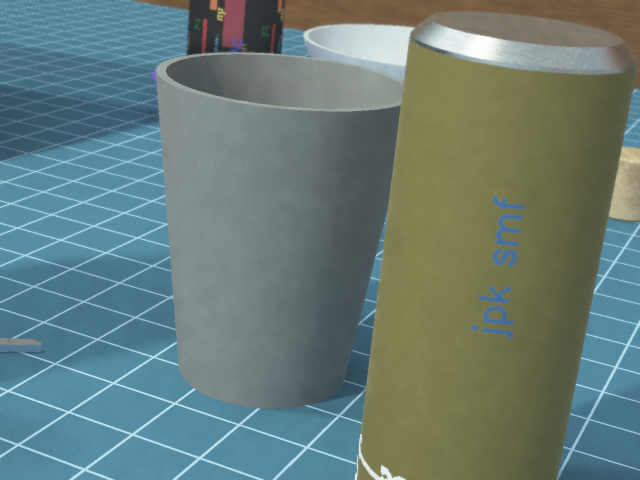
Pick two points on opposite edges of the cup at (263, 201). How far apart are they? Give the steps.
Physical size ~ 12.0 cm
Opposite edges: (239, 405), (282, 54)
Size in the image = sqrt((282 - 239)**2 + (405 - 54)**2) = 354 px
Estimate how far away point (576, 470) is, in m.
0.333
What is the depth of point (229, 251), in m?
0.328
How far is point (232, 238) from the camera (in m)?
0.326
